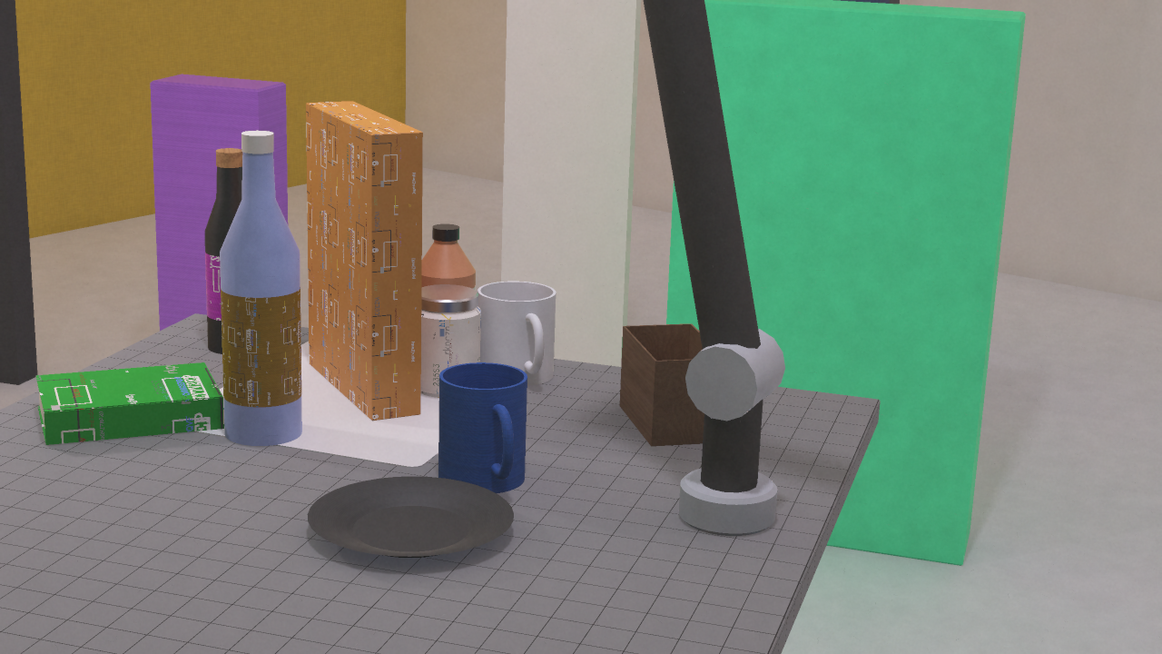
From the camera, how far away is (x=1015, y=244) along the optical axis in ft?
15.965

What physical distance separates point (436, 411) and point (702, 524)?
1.282ft

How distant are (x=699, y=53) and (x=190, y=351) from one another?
80.5cm

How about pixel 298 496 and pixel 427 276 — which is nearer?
pixel 298 496

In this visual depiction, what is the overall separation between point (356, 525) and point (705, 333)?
0.344 metres

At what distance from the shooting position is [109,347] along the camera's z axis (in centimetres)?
391.1

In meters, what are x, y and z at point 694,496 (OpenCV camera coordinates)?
(0.100, 0.148, 1.456)

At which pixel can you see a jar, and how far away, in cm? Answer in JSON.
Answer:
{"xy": [448, 331], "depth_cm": 175.4}

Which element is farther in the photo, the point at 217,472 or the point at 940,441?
the point at 940,441

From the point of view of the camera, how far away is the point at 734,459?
1449mm

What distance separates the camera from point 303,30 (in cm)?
564.9

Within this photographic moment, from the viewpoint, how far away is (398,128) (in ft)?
5.437

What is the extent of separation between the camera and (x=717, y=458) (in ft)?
4.768

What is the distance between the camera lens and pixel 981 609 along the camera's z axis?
2715 mm

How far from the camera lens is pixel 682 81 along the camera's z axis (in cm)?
138.5

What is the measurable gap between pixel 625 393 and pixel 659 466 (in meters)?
0.158

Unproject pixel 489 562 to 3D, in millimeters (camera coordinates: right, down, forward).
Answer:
(-76, 196, 1383)

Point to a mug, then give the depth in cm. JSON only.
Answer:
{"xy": [483, 425], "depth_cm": 150.8}

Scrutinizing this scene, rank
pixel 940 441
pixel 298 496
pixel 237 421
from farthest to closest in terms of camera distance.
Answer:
1. pixel 940 441
2. pixel 237 421
3. pixel 298 496
